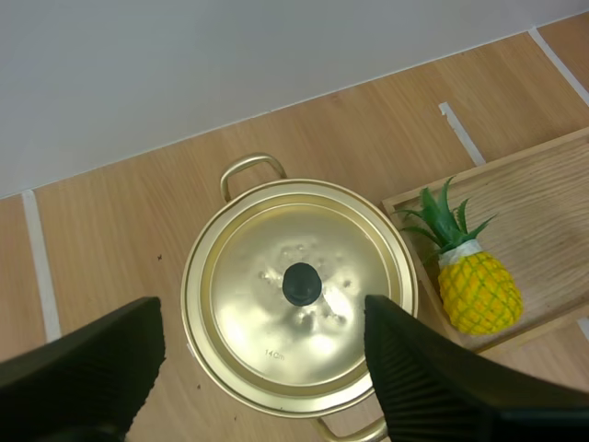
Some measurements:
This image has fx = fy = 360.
The surface at (549, 308) and the surface at (398, 133): which is further from the camera?
(A) the surface at (398, 133) (B) the surface at (549, 308)
A

What's the spatial distance between the surface at (576, 233) and the surface at (398, 133)?
(A) 10.6 centimetres (B) 5.5 centimetres (C) 20.2 centimetres (D) 38.6 centimetres
C

Answer this for the image: the surface at (311, 17) closer to the camera than the surface at (19, 20)?
(A) No (B) Yes
A

